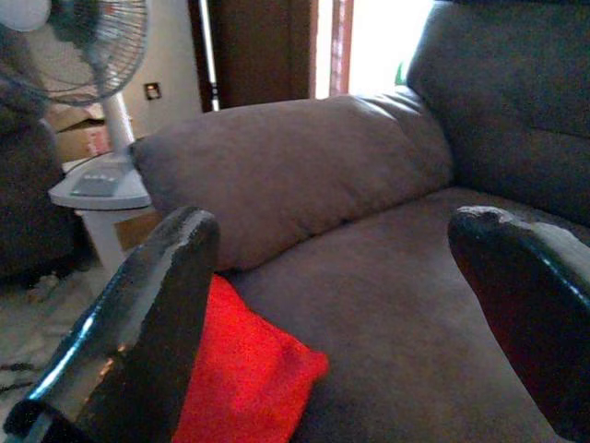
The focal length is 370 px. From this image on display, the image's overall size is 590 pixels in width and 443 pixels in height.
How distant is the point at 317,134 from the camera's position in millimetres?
557

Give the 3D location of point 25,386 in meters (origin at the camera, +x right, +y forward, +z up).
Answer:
(-0.580, 0.811, -0.375)

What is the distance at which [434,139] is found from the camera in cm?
67.6

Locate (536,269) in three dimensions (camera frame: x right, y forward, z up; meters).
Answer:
(0.046, 0.070, -0.011)

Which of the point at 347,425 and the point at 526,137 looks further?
the point at 526,137

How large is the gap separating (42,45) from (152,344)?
0.779m

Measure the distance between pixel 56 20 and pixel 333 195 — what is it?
0.530 meters

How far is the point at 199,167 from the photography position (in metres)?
0.467

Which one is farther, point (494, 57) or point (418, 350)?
point (494, 57)

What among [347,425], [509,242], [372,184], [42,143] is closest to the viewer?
[509,242]

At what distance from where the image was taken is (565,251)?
68 millimetres

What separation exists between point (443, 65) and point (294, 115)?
0.336 m

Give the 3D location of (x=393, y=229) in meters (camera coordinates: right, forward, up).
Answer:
(0.140, 0.519, -0.021)

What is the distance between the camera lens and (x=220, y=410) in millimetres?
316

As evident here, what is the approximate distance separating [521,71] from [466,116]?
10.4 centimetres

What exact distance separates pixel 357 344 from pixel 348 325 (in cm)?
2.4

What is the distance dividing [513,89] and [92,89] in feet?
2.440

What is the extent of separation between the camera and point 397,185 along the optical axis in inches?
23.65

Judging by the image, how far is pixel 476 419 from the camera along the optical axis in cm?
29.9

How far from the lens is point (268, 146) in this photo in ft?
1.683

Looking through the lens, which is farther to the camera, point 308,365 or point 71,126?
point 71,126

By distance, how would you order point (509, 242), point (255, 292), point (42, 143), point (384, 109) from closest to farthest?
point (509, 242) < point (255, 292) < point (384, 109) < point (42, 143)

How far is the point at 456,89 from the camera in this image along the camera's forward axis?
0.678m
